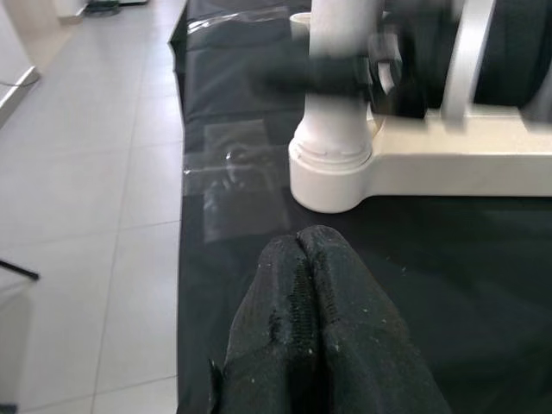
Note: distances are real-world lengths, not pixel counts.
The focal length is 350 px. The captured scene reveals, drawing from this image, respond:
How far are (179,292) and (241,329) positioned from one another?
0.15m

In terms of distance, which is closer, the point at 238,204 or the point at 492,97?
the point at 492,97

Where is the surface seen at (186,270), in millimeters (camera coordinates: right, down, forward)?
(-57, 40, 216)

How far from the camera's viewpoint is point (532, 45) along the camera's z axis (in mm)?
129

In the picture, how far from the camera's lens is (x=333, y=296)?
66 mm

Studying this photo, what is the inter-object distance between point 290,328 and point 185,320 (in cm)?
14.5

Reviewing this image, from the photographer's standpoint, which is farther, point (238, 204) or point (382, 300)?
point (238, 204)

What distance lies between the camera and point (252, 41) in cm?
52.5

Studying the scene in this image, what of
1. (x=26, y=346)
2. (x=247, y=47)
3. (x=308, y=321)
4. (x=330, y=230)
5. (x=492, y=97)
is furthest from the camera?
(x=26, y=346)

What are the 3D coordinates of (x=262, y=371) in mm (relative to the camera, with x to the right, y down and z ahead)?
(-2, 27, 56)

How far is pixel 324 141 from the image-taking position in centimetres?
21.9

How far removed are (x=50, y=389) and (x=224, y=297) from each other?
0.93 metres

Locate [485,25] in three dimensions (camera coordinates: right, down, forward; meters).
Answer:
(0.079, -0.069, 0.131)

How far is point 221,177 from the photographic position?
29.5 centimetres

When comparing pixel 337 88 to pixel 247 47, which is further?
pixel 247 47

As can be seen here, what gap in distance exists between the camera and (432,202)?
0.27 metres

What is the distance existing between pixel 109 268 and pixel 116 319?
0.21 meters

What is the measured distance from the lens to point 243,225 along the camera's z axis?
252 mm

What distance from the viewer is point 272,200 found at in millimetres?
275

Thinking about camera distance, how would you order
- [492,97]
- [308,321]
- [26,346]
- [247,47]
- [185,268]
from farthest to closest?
[26,346], [247,47], [185,268], [492,97], [308,321]

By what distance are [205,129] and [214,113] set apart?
3.3 centimetres

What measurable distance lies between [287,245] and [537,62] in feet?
0.41

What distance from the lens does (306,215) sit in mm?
260
